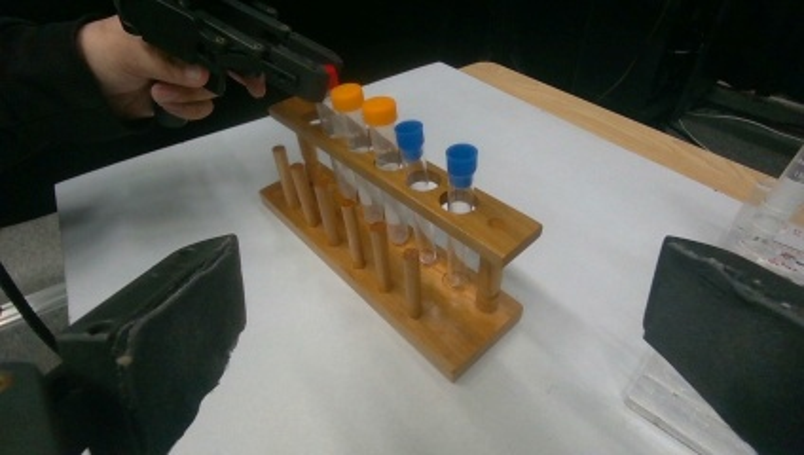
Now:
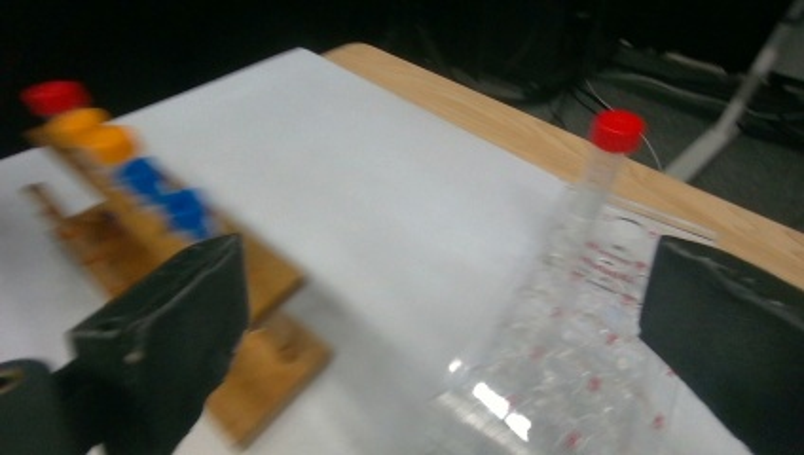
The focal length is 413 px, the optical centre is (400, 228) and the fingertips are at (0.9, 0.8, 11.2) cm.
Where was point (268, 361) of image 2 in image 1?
[472, 309]
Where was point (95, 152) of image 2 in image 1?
[361, 116]
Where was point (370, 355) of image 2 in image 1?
[552, 318]
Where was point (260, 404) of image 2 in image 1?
[474, 341]
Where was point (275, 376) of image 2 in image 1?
[481, 322]
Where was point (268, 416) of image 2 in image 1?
[476, 354]
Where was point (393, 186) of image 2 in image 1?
[550, 183]
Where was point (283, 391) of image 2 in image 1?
[488, 335]
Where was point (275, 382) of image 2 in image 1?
[482, 326]
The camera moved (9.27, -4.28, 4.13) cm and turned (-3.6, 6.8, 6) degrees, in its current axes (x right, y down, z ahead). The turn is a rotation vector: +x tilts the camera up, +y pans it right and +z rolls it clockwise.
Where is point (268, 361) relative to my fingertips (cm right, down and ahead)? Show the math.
In image 1: (472, 309)
Lens distortion: small
Corrected for the turn = (472, 309) rotated by (3.6, -6.8, -6) degrees = (428, 276)
Parallax in x = 428 − 268 = 160 px
Pixels from centre = 428 − 400 = 28 px
Depth = (focal length × move right − pixels from centre × move ahead) / parallax = (413 × 9.27 − 28 × 4.13) / 160 = (3828.51 − 115.64) / 160 = 3712.87 / 160 = 23.2 cm
Right of the camera = (x − centre x) × depth / focal length = (268 − 400) × 23.2 / 413 = -7.4 cm
Down from the camera = (y − centre y) × depth / focal length = (361 − 228) × 23.2 / 413 = 7.5 cm
Offset = (right, down, depth) − fingertips = (-7.4, 7.5, 23.2) − (0.9, 0.8, 11.2) = (-8.3, 6.7, 12.0) cm
Would the fingertips close on that exact spot? no
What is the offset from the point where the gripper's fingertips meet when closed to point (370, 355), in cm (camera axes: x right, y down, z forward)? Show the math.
In image 1: (552, 318)
Lens distortion: small
Corrected for the turn = (552, 318) rotated by (3.6, -6.8, -6) degrees = (504, 275)
Parallax in x = 504 − 370 = 134 px
Pixels from centre = 504 − 400 = 104 px
Depth = (focal length × move right − pixels from centre × move ahead) / parallax = (413 × 9.27 − 104 × 4.13) / 134 = (3828.51 − 429.52) / 134 = 3398.99 / 134 = 25.4 cm
Right of the camera = (x − centre x) × depth / focal length = (370 − 400) × 25.4 / 413 = -1.8 cm
Down from the camera = (y − centre y) × depth / focal length = (355 − 228) × 25.4 / 413 = 7.8 cm
Offset = (right, down, depth) − fingertips = (-1.8, 7.8, 25.4) − (0.9, 0.8, 11.2) = (-2.7, 7.0, 14.2) cm
Would the fingertips close on that exact spot? no
